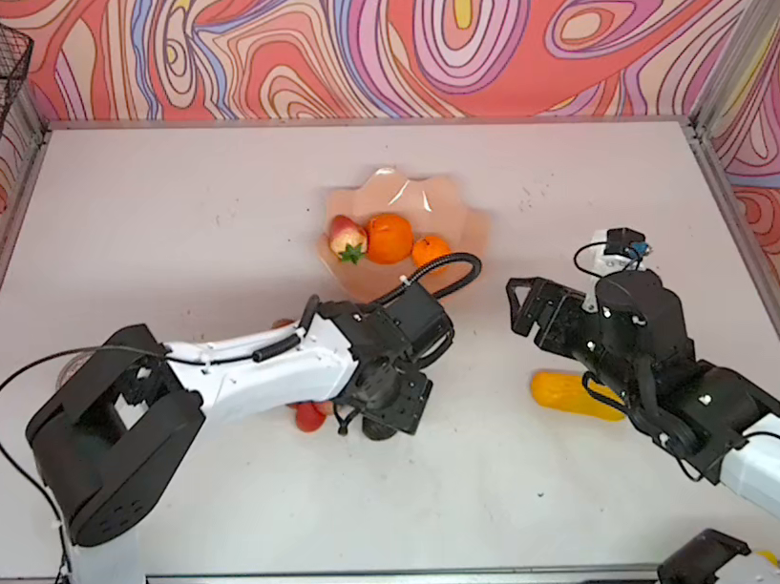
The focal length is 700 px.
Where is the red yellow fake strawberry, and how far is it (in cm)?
(346, 239), 99.0 cm
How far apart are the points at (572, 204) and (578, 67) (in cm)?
24.9
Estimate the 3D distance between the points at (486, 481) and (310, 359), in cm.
39.7
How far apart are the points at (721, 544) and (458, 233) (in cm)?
50.5
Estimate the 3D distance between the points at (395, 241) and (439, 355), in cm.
24.9
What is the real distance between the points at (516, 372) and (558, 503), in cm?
16.6
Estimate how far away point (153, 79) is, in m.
1.21
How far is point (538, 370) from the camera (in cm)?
93.0
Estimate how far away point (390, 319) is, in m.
0.70
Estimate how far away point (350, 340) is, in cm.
62.0
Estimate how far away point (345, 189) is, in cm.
108.9
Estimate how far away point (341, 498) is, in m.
0.85
